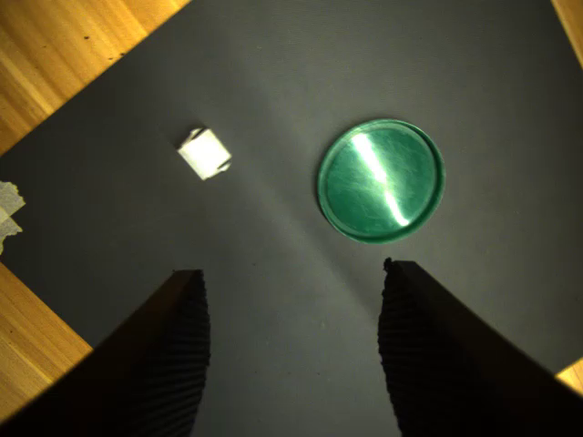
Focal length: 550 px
- Compute the depth of point (26, 211) in camera coordinates.
- ~322 mm
- how much deeper in the frame is point (536, 228) than point (101, 64)
- ~46 mm
- Could you estimate how far point (281, 260) is from the camera?
- ~333 mm
